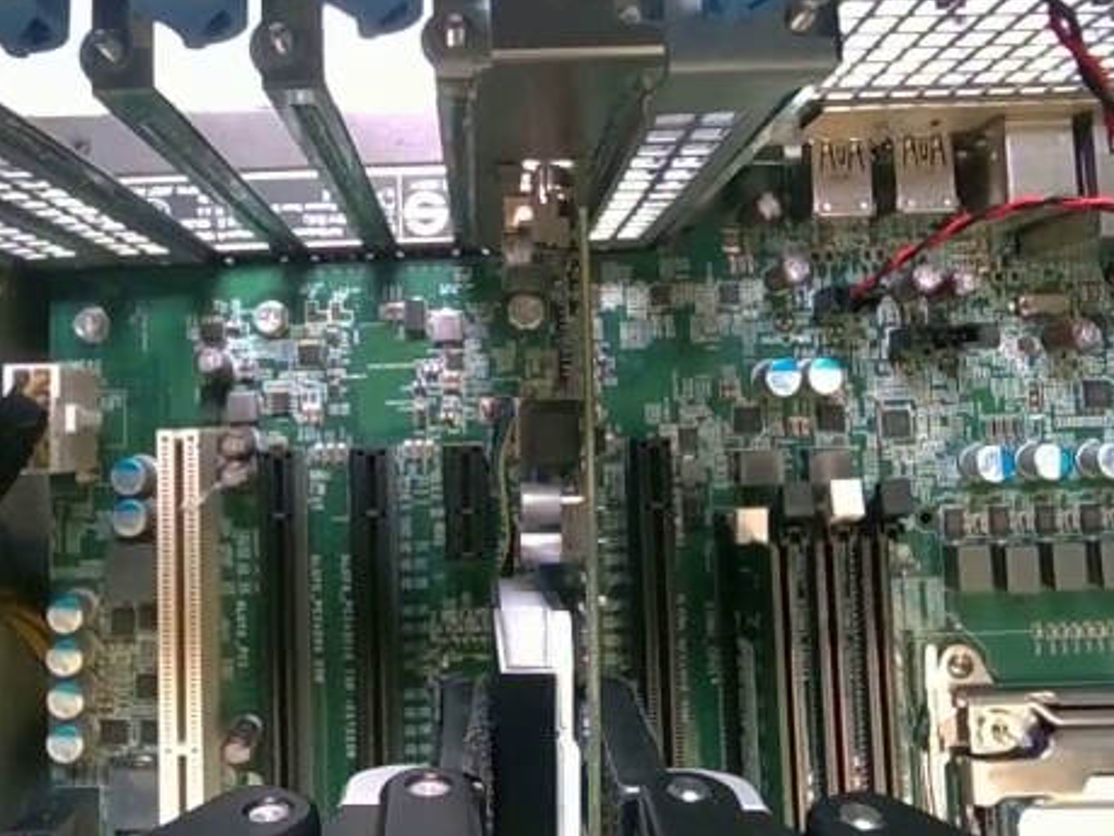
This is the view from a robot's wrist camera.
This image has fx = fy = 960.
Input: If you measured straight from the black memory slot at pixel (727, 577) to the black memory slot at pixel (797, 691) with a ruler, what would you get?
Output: About 0.028 m apart.
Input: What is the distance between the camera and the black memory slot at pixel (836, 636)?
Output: Somewhere near 0.208 m.
